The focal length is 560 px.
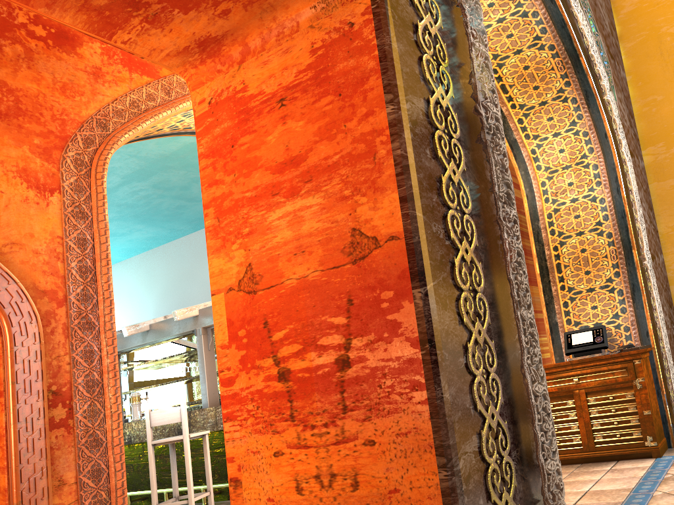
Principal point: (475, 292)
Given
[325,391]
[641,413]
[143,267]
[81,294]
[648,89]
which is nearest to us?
[325,391]

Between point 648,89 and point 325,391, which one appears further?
point 648,89

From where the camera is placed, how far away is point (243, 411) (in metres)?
2.39

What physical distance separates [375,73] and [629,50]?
23.2ft

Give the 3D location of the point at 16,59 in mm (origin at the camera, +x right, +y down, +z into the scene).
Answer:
(-3241, -1646, 3954)

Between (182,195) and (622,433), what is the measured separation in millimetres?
7152

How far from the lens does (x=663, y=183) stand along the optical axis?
25.7 feet

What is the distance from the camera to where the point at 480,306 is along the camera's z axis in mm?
2345

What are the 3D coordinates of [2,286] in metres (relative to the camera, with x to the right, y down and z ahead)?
(-3.00, -0.04, 3.59)

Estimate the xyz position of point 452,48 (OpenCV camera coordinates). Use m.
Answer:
(-0.11, -1.16, 2.65)

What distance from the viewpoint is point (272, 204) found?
2.37 m

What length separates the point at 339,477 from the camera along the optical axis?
83.8 inches

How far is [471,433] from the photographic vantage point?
208 cm

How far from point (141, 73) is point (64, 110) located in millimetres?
838

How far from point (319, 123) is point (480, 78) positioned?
80 centimetres

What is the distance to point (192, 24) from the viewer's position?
2313 mm

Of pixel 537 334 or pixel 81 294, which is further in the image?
pixel 81 294

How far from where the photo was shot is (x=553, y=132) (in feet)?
20.3

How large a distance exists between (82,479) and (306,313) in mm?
2730

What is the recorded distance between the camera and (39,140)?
398 centimetres

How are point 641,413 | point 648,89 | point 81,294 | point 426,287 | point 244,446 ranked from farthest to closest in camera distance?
1. point 648,89
2. point 641,413
3. point 81,294
4. point 244,446
5. point 426,287

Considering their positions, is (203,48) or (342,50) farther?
(203,48)

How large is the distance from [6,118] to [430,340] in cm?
381
